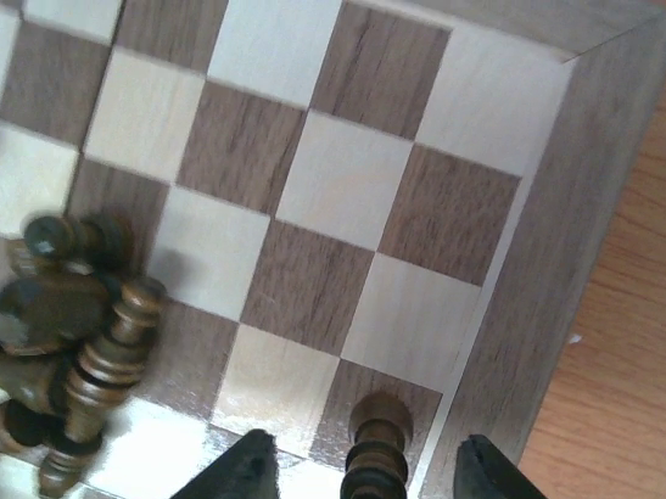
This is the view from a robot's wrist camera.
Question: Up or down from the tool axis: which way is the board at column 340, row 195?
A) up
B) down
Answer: A

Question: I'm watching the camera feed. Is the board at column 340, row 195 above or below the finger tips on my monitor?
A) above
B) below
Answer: A

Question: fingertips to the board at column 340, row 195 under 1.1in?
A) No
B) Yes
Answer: A

